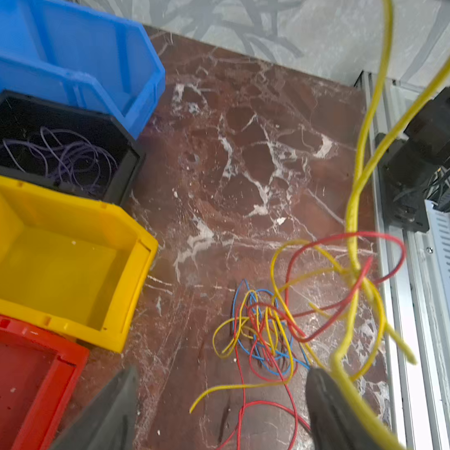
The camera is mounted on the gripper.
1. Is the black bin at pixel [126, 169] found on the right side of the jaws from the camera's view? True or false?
false
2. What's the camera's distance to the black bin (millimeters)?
372 mm
